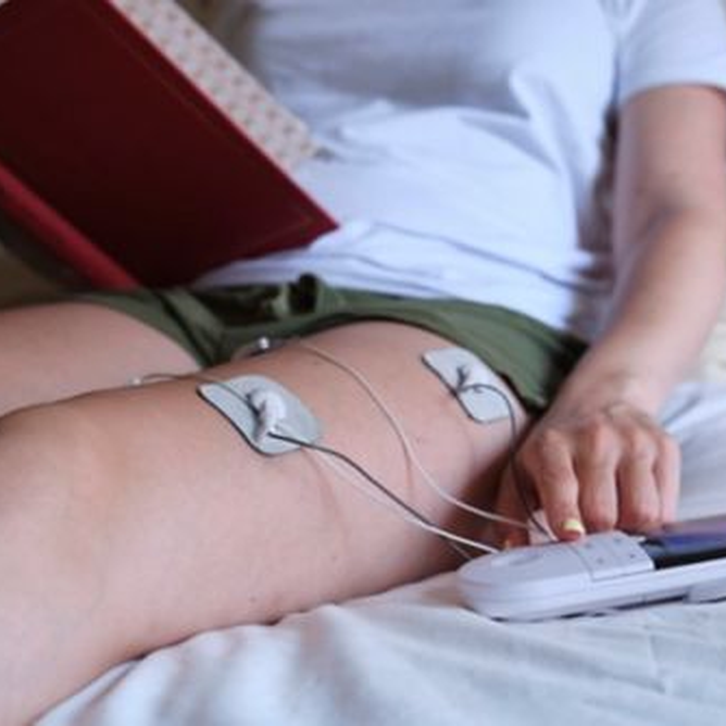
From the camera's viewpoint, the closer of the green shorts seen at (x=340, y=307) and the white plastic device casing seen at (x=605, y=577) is the white plastic device casing.
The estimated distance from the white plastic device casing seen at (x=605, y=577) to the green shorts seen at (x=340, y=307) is 27.7 centimetres.
